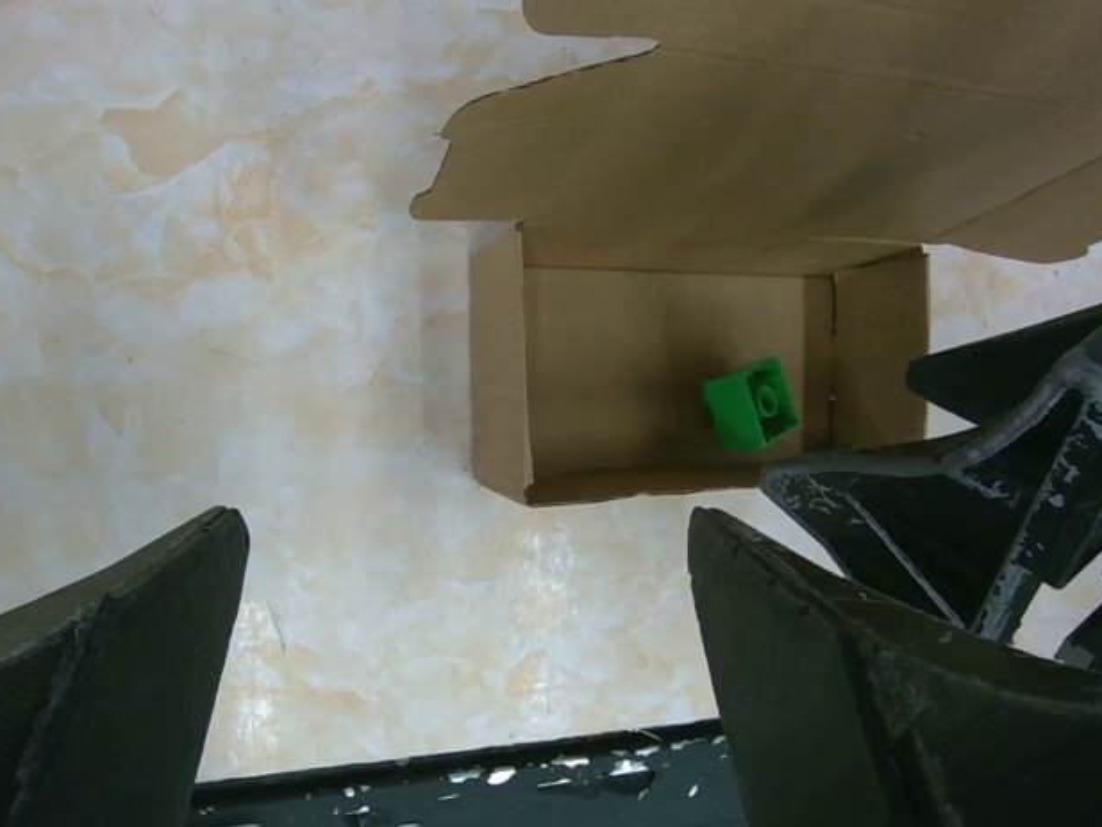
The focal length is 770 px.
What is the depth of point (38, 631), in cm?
8.6
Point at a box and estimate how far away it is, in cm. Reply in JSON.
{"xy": [727, 177], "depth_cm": 24.5}
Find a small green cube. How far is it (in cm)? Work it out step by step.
Location: (749, 397)
Opposite edges: (739, 372), (766, 447)
Span in the image = sqrt((766 - 739)^2 + (447 - 372)^2) = 80 px
True span ≈ 3.4 cm
Distance = focal length * true span / span in the image = 770 * 3.4 / 80 = 32.7 cm
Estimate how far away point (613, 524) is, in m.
0.337
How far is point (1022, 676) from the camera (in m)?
0.071
